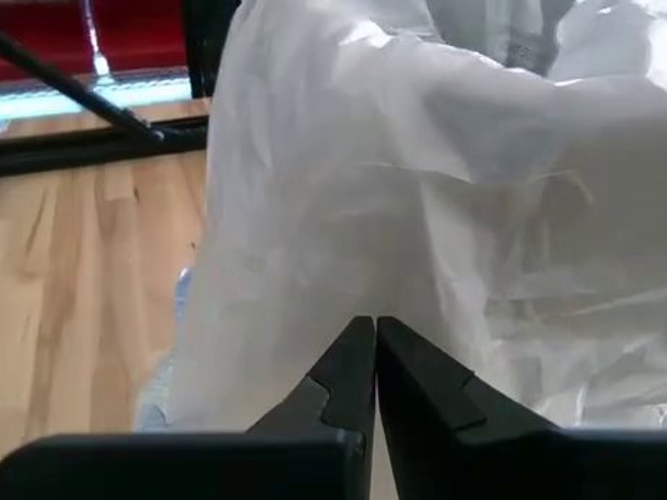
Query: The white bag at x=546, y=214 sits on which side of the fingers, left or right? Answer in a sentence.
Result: To bring the tool in line with the white bag, nudge it right.
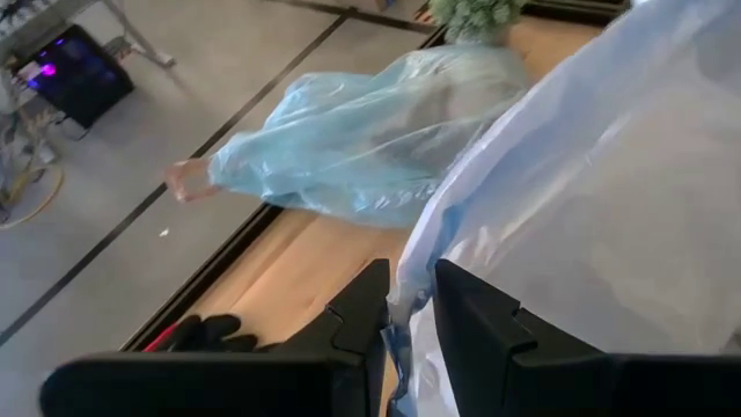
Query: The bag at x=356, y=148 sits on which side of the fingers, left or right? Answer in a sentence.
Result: To bring the tool in line with the bag at x=356, y=148, nudge it left.
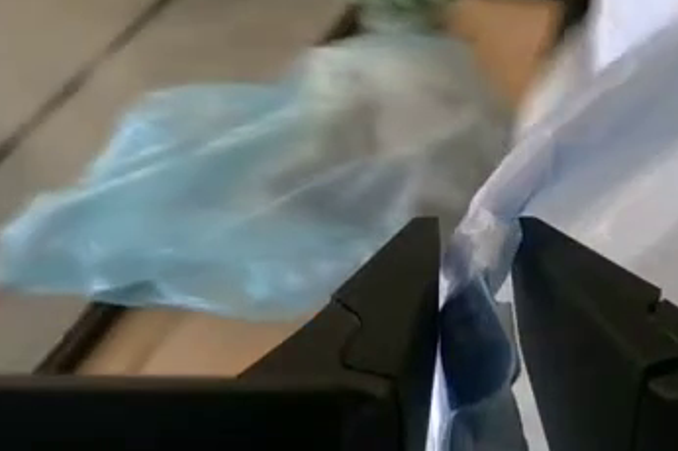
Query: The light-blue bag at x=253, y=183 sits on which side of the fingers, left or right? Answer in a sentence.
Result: To bring the tool in line with the light-blue bag, nudge it left.
